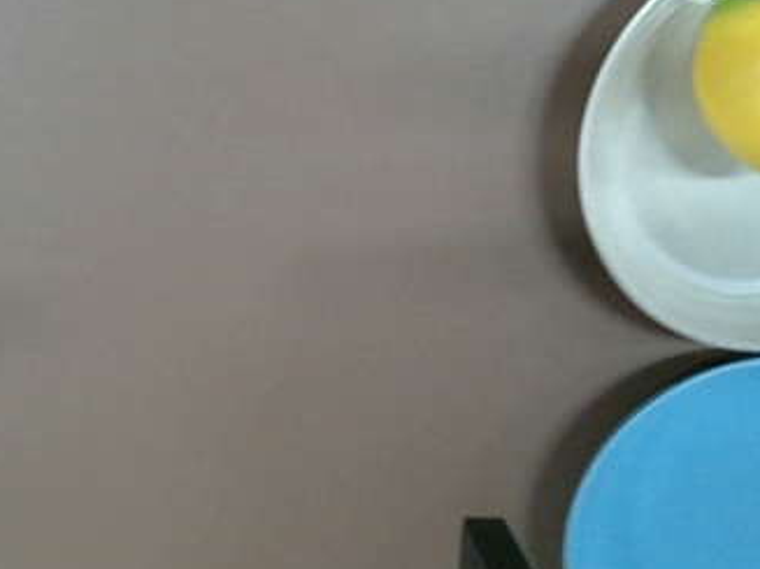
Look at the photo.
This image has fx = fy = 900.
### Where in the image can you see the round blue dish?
(758, 523)

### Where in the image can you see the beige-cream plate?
(758, 286)

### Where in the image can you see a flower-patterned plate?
Not in the image.

